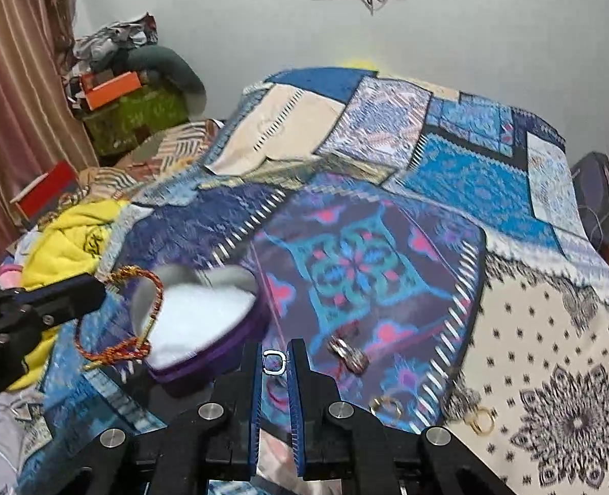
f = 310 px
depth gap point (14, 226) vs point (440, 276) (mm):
912
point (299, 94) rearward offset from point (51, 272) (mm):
238
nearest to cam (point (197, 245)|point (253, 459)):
point (253, 459)
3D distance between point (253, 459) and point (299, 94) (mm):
694
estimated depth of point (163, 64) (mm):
1305
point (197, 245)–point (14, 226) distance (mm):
1676
